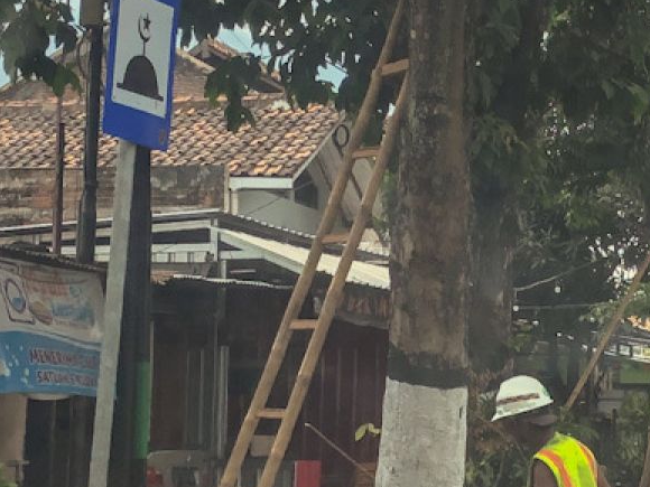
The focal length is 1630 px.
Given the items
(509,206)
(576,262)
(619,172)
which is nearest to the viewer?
(509,206)

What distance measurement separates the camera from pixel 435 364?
8.82 m

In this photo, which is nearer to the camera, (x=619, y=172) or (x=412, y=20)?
(x=412, y=20)

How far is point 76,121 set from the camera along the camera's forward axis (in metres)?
29.6

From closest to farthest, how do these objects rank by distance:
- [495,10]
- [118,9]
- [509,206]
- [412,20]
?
[118,9], [412,20], [495,10], [509,206]

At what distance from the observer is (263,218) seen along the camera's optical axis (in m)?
28.2

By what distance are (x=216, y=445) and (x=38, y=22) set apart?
638 cm

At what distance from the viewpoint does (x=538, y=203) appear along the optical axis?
19.0m

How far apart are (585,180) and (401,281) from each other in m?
8.91

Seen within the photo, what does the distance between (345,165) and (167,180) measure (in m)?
17.3

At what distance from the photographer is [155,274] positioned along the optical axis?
1508cm

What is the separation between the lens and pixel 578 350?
2921 centimetres

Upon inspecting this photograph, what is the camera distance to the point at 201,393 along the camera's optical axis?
17.3 meters

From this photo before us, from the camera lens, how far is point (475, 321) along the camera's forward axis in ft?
39.5

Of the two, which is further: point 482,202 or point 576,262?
point 576,262

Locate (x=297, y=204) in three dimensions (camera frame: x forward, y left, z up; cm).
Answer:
(2959, 49, 70)

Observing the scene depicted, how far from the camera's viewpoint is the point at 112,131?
211 inches

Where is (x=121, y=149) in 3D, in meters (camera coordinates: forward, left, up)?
(5.39, 0.66, 0.31)

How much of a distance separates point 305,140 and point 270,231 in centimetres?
1079

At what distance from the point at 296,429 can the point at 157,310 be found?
8.90ft

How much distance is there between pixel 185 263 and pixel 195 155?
11311 mm

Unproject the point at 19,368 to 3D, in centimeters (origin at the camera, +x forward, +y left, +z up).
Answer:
(1293, 239, -99)

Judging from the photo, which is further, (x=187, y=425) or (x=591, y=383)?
(x=591, y=383)
